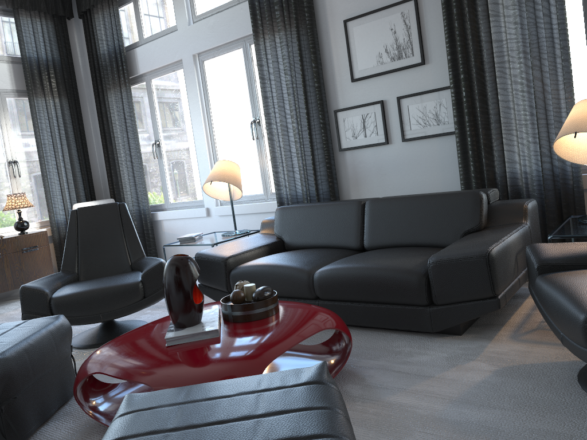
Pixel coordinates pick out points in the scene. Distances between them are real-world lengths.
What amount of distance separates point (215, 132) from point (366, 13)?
1886 mm

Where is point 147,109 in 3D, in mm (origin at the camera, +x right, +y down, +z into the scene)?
(-1580, -971, 5480)

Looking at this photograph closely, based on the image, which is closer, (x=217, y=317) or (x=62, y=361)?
(x=217, y=317)

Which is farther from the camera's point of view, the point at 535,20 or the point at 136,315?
the point at 136,315

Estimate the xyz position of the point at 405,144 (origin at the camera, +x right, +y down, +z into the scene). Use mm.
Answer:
(813, -403, 3683)

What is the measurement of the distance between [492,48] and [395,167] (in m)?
1.03

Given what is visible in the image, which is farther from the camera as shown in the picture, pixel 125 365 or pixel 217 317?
pixel 217 317

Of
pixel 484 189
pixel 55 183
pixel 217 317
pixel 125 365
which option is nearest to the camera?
pixel 125 365

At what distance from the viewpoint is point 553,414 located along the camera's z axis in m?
1.60

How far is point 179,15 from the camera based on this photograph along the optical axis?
4899 millimetres

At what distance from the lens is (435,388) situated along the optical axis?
1.87 m

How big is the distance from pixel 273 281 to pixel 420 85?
175 cm

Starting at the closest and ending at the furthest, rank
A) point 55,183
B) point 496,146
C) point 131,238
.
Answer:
point 496,146
point 131,238
point 55,183

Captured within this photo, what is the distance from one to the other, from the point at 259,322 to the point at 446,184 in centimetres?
204

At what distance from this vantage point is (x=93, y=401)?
204cm

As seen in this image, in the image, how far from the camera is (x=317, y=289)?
106 inches

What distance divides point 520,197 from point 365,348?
60.9 inches

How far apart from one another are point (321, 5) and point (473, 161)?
1712 millimetres

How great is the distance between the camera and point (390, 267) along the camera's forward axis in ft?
8.01

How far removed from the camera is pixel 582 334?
1.49 m

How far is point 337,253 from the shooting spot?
3.06m

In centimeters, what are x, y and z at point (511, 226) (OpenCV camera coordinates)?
(113, 14, 263)

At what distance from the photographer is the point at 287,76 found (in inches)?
161
